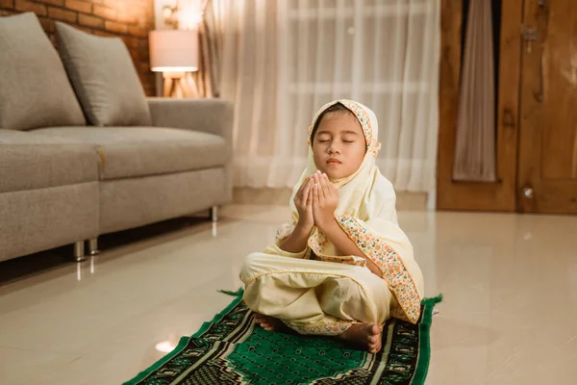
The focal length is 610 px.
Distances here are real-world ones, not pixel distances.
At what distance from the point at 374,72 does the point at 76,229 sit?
2.44 meters

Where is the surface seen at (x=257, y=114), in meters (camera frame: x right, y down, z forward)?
(-0.22, -0.56, 4.41)

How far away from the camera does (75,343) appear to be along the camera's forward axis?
5.08 feet

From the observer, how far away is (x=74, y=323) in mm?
1715

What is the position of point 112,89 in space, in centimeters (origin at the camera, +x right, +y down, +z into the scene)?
(-96, -56, 334)

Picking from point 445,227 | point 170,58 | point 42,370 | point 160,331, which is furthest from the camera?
point 170,58

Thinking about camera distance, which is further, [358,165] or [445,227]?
[445,227]

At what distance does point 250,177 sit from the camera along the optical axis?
4.43 meters

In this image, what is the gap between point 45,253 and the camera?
103 inches

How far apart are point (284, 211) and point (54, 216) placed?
202 centimetres

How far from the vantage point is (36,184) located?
2.18 meters

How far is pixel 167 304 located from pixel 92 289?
35cm

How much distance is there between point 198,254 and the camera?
2.68 m

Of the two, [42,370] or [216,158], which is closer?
[42,370]

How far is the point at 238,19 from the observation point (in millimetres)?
4398

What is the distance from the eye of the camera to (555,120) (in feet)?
12.8

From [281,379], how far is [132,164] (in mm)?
1687

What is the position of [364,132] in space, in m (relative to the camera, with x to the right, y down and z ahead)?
(0.19, -0.15, 1.57)

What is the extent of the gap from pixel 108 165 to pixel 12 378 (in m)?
1.37

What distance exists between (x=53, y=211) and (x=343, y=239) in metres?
1.27

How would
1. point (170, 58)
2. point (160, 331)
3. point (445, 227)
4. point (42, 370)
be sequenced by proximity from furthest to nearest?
point (170, 58)
point (445, 227)
point (160, 331)
point (42, 370)

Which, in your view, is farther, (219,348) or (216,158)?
(216,158)

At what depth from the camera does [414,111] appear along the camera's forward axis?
4086 millimetres
